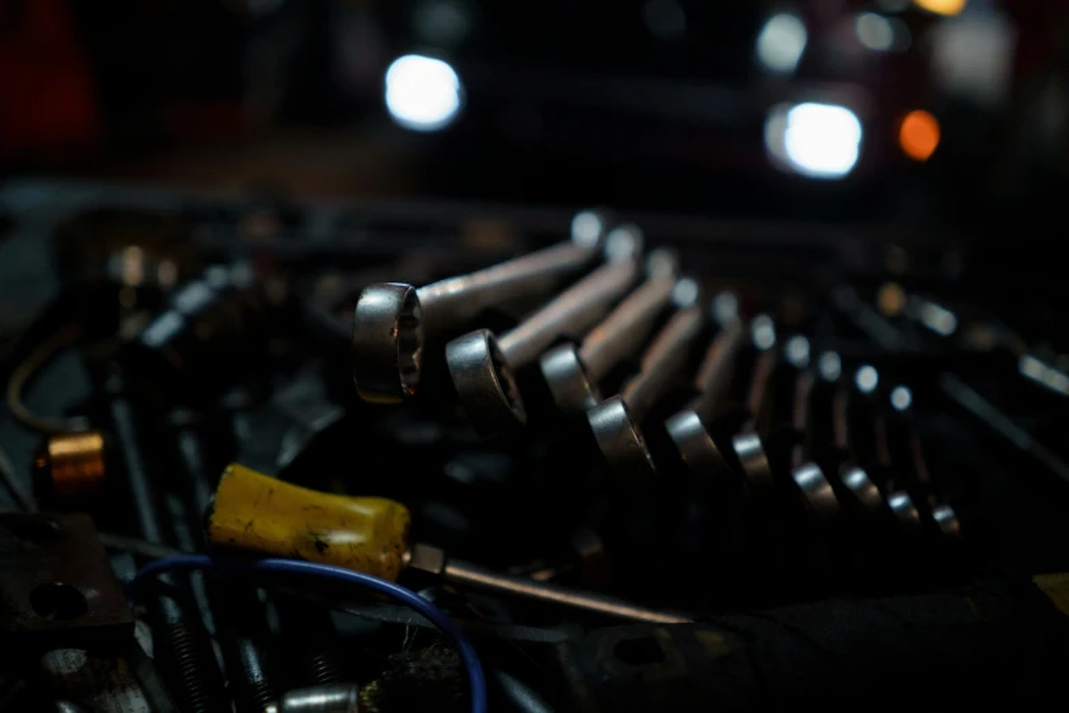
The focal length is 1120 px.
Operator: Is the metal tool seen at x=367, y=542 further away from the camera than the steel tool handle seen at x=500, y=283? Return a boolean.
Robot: false
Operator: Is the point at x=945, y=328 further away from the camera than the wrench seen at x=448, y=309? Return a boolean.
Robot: true
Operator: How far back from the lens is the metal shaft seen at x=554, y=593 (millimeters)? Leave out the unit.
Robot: 454
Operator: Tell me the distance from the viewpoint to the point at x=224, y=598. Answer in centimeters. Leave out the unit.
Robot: 45.2
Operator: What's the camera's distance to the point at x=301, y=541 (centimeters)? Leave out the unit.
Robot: 43.7
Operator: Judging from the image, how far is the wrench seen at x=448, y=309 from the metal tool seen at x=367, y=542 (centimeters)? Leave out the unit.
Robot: 10.2
